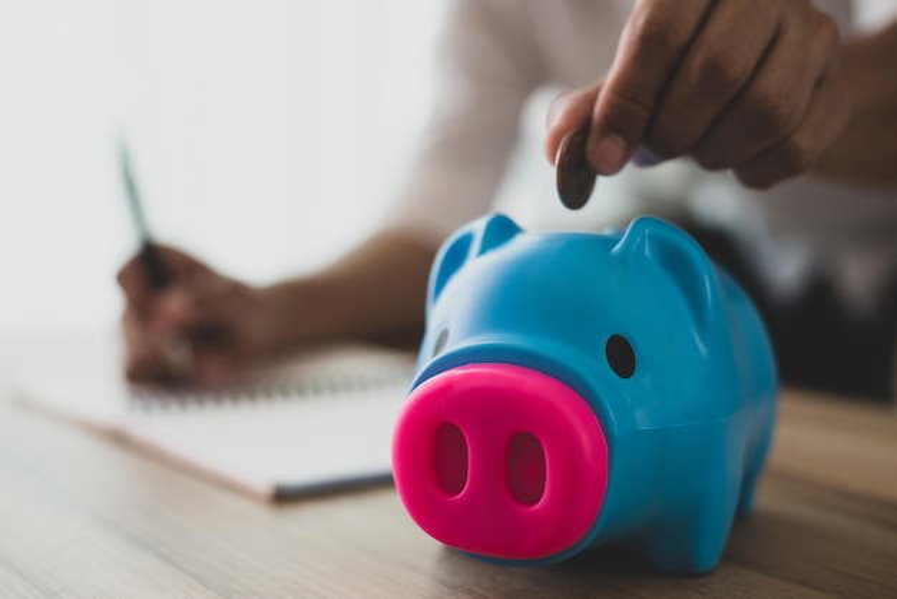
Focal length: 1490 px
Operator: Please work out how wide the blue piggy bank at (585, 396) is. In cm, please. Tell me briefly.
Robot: 9.6 cm
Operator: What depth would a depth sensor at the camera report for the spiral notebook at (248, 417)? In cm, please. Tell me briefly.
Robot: Close to 68.9 cm.
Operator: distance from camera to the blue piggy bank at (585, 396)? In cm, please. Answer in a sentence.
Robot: It's 44.5 cm away.
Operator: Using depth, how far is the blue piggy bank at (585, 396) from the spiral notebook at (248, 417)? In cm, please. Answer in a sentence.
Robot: The distance is about 27.9 cm.
